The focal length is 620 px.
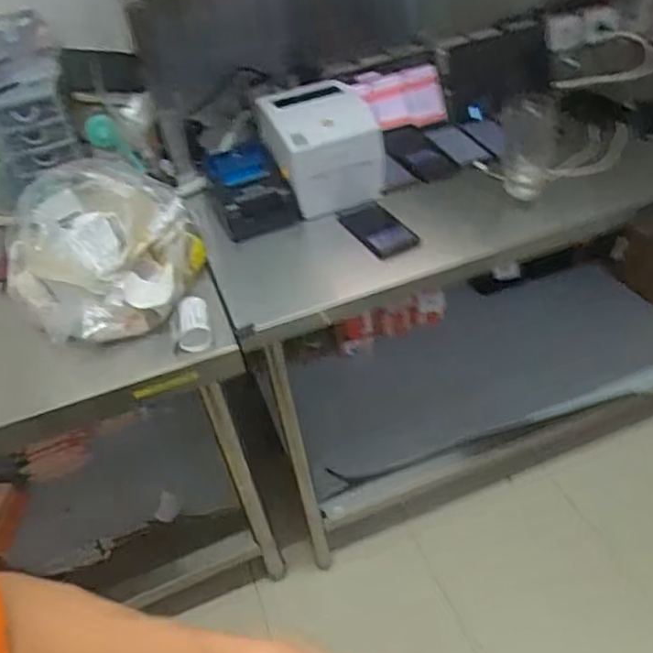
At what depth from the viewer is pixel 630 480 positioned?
161.5 cm

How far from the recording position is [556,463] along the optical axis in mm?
1674

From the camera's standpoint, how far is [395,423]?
1.564 m

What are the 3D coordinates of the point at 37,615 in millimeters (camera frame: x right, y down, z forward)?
(-150, 150, 324)

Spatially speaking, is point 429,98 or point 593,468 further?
point 593,468

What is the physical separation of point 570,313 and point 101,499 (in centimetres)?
141.6

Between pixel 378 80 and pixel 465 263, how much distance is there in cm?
55.8

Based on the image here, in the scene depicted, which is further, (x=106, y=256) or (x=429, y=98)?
(x=429, y=98)

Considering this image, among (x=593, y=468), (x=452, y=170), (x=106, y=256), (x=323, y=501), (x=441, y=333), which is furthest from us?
(x=441, y=333)

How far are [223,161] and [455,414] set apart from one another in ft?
2.815

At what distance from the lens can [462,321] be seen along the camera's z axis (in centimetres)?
190.0

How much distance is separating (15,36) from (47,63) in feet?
0.226

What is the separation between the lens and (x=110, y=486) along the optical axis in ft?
4.885

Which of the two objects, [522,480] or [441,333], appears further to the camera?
[441,333]

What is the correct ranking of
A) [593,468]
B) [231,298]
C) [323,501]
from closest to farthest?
[231,298], [323,501], [593,468]

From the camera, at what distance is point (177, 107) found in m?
1.388

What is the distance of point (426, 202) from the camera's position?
1.189 metres

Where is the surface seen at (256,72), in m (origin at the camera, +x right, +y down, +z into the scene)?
(-0.164, -0.600, 1.485)

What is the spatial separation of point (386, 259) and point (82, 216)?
0.513 metres

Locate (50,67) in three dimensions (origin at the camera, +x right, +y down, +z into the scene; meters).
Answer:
(-0.537, -0.504, 1.231)

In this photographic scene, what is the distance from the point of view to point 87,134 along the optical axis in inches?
48.44

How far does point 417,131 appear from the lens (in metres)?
1.361

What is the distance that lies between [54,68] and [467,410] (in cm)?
120.3
